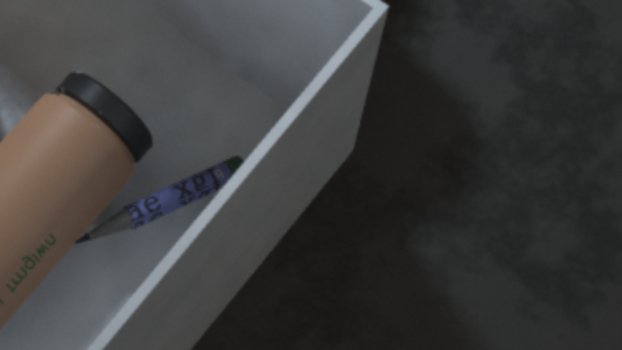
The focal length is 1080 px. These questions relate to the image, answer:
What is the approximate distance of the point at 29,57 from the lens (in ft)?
1.983

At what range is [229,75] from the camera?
1.990 ft

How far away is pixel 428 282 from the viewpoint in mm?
578

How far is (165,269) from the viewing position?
0.400 meters

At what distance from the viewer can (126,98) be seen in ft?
1.966

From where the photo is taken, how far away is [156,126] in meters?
0.595

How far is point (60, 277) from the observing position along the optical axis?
0.565 m
